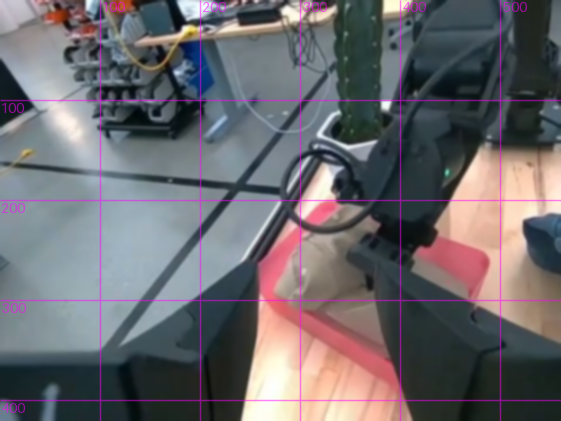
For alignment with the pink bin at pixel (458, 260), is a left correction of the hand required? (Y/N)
N

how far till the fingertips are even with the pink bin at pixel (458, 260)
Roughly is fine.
The forward offset of the pink bin at pixel (458, 260) from the gripper's fingertips along the tool axis is 338 millimeters.

